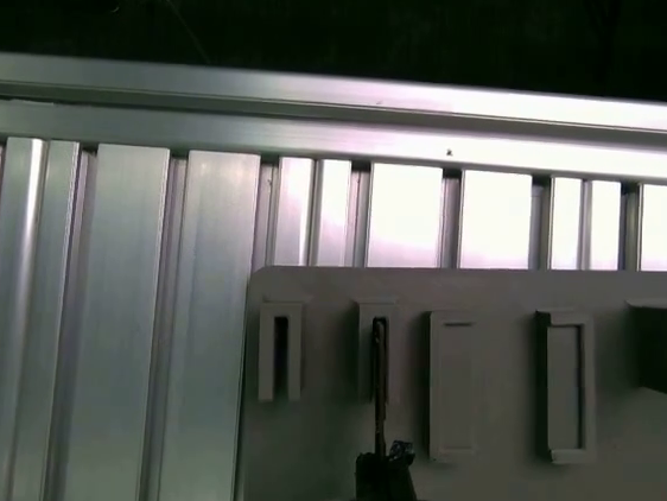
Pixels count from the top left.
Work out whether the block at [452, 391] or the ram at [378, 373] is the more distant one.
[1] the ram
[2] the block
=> 2
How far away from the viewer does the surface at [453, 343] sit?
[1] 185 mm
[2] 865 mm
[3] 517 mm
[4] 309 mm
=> 1
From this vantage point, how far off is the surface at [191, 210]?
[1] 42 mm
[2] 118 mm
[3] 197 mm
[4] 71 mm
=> 3
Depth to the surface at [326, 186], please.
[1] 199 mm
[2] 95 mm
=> 1
